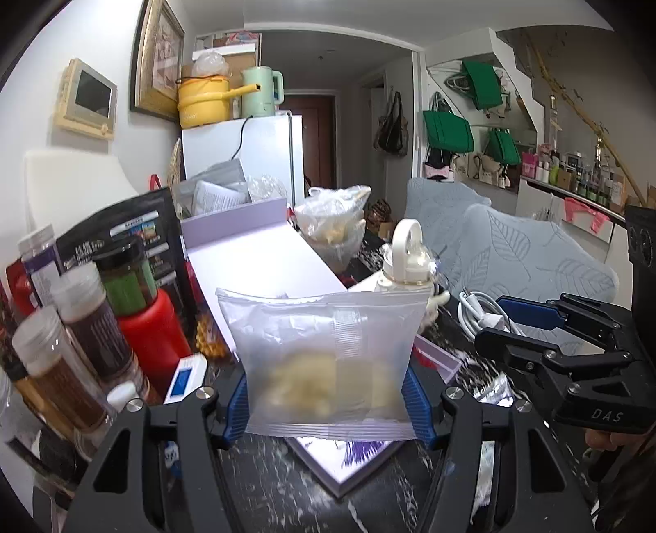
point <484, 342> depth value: 12.0 centimeters
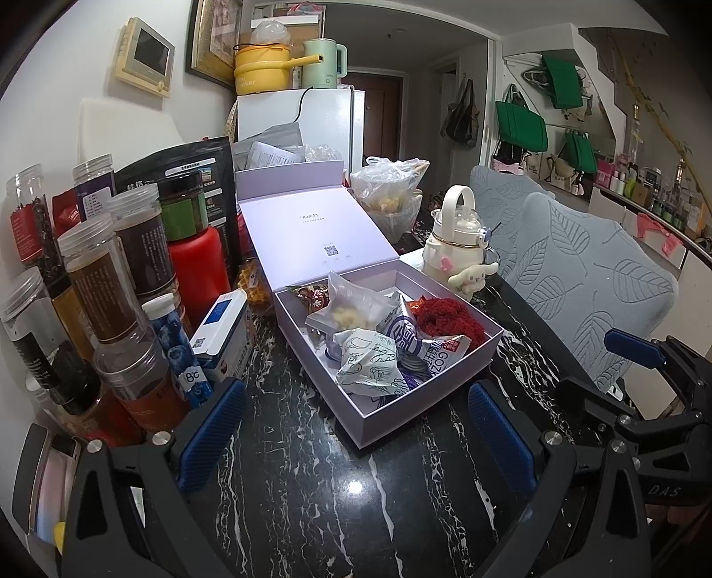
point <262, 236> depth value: 41.1 centimeters
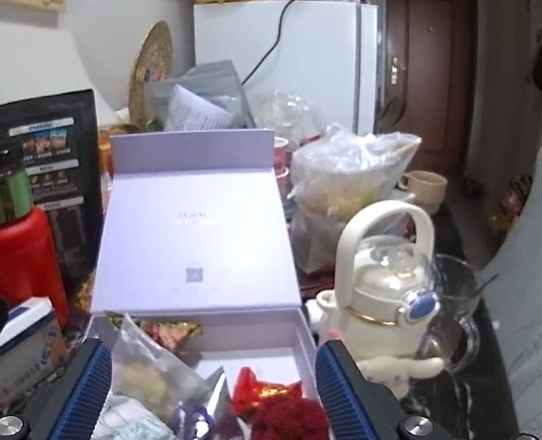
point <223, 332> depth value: 40.6 centimeters
